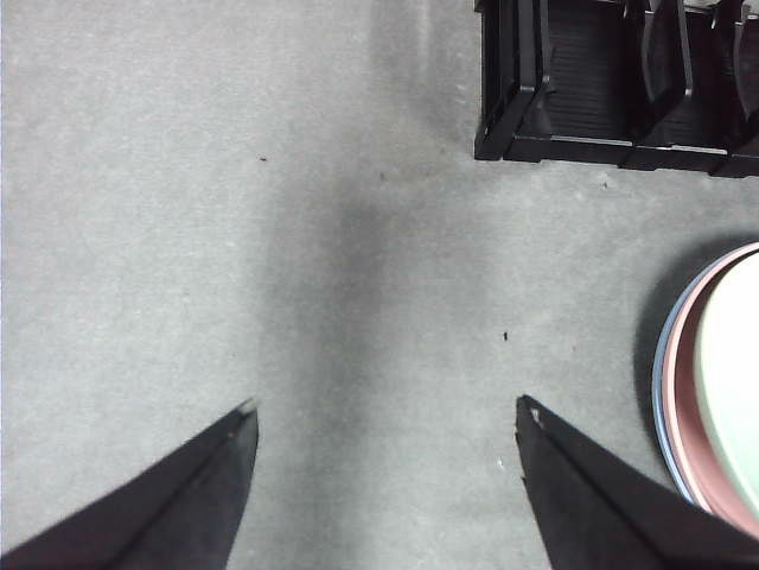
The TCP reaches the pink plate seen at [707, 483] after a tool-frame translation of 178 mm right, 140 mm down and 141 mm forward.
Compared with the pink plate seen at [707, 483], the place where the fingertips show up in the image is higher.
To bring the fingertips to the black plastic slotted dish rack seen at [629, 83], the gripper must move 160 mm right, 71 mm up and 282 mm forward.
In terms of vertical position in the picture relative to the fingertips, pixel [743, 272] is further up.
